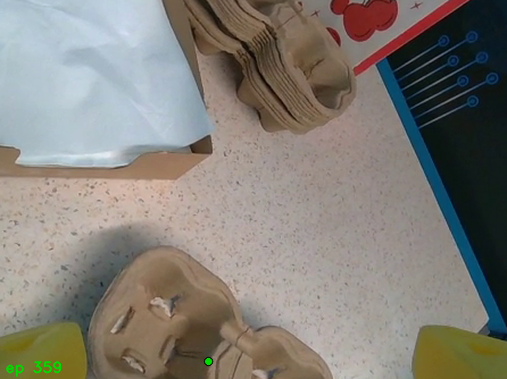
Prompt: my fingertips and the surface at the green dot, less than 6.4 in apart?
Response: no

